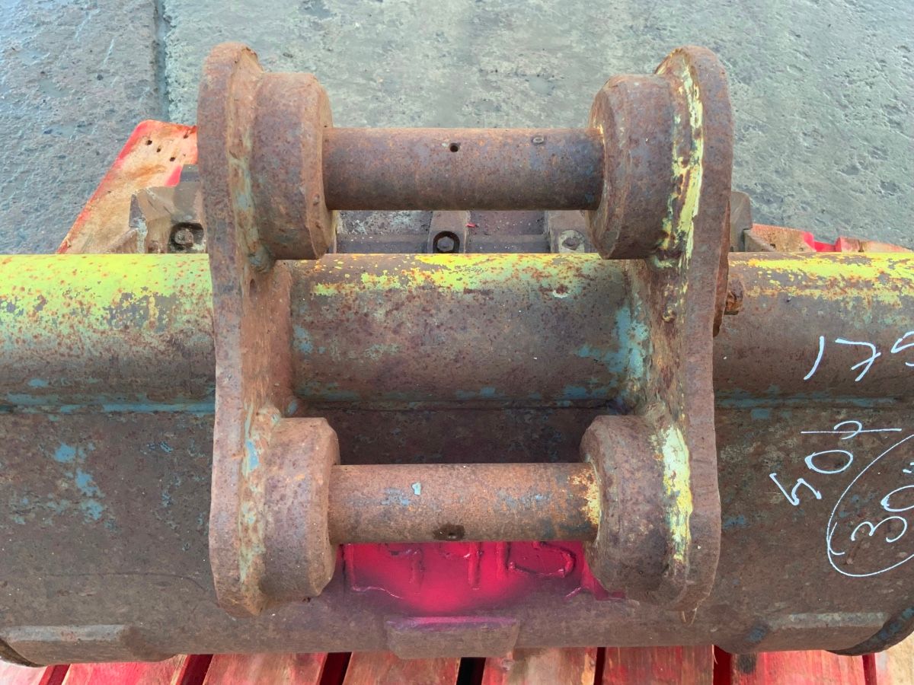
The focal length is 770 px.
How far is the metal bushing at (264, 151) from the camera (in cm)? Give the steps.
Edges: (255, 54), (260, 245)
Physical size ≈ 12.1 cm
Size in pixels = sqrt((260 - 255)^2 + (245 - 54)^2) = 191 px
Depth = focal length * physical size / size in pixels = 770 * 12.1 / 191 = 48.8 cm
